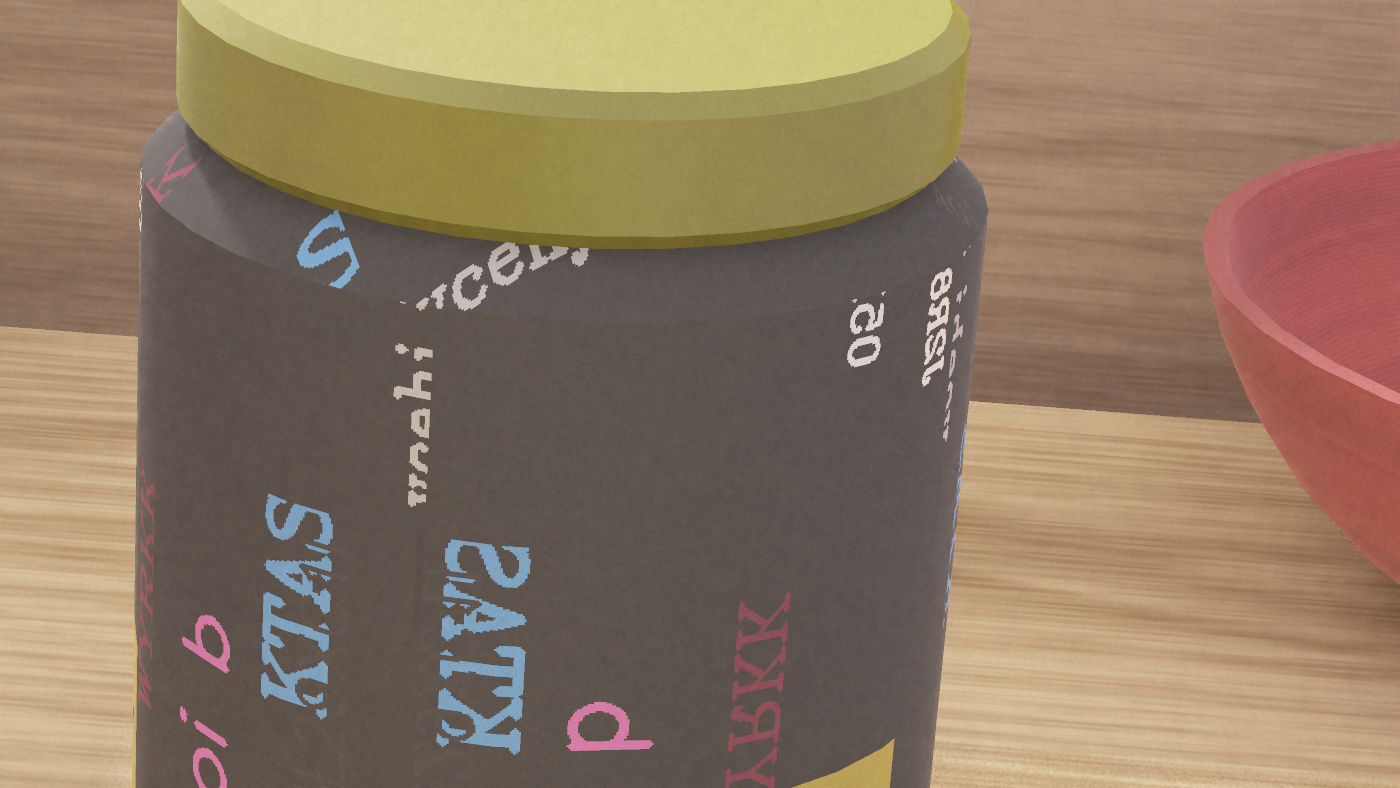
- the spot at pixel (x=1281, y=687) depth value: 18.8 inches
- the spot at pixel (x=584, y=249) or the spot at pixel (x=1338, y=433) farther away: the spot at pixel (x=1338, y=433)
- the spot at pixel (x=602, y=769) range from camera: 13.9 inches
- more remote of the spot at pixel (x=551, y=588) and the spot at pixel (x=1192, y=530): the spot at pixel (x=1192, y=530)
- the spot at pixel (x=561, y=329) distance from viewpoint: 13.3 inches
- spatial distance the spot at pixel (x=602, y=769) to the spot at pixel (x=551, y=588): 0.8 inches
